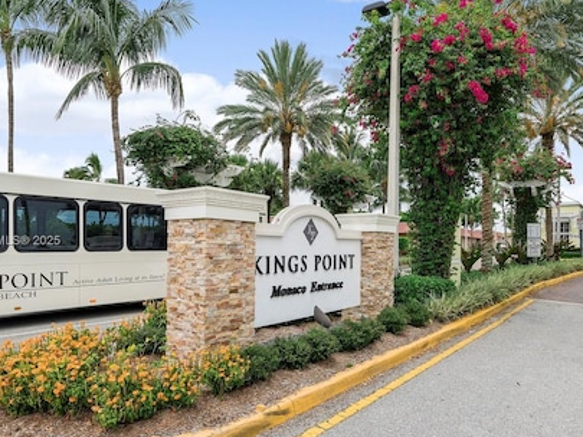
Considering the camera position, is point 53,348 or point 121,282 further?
point 121,282

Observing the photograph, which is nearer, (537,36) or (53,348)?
(53,348)

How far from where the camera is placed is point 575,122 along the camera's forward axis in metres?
23.1

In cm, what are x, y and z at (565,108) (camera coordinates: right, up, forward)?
(1348, 542, 2280)

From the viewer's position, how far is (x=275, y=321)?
613cm

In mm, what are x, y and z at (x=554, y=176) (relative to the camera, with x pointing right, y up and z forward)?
(11411, 1841, 19948)

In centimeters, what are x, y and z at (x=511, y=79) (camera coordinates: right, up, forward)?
(453, 284, 963)

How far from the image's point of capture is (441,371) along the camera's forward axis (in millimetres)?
5798

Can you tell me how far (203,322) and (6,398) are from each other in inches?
68.5

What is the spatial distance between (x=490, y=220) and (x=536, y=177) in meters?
4.24

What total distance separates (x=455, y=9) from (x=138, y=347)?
8969 millimetres

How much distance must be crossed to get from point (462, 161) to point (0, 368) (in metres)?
9.11

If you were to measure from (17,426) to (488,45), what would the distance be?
9.52m

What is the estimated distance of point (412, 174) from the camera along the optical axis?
11.2 meters

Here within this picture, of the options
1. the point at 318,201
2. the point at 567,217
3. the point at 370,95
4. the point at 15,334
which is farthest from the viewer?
the point at 567,217

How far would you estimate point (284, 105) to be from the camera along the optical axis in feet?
81.5

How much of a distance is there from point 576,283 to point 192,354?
16.0 meters

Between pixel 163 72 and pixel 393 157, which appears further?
pixel 163 72

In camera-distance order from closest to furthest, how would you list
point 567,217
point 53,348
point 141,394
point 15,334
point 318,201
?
point 141,394 → point 53,348 → point 15,334 → point 318,201 → point 567,217

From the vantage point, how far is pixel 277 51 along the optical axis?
24624 millimetres

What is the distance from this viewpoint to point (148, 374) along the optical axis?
13.8ft

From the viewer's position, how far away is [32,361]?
4429 mm

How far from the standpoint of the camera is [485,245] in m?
17.3
